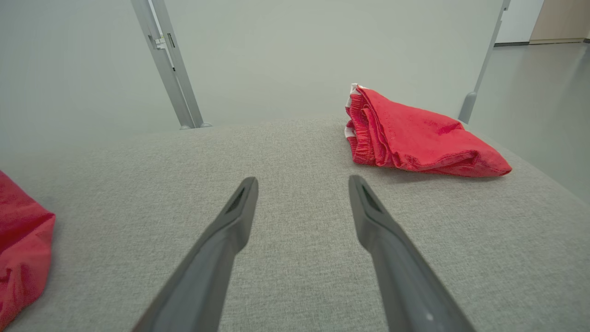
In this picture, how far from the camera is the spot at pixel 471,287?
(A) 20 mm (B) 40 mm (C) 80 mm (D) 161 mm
D

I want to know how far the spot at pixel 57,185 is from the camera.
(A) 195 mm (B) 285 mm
B

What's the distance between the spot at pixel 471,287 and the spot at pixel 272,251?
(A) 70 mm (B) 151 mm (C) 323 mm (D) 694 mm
B

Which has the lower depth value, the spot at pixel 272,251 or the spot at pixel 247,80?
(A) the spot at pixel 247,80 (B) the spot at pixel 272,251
B

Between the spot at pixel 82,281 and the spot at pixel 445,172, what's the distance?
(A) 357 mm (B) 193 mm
A

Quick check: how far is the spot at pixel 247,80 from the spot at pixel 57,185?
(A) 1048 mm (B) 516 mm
B

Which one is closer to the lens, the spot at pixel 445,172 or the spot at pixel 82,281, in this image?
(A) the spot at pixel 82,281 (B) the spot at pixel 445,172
A

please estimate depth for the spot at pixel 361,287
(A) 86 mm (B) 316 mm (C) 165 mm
C

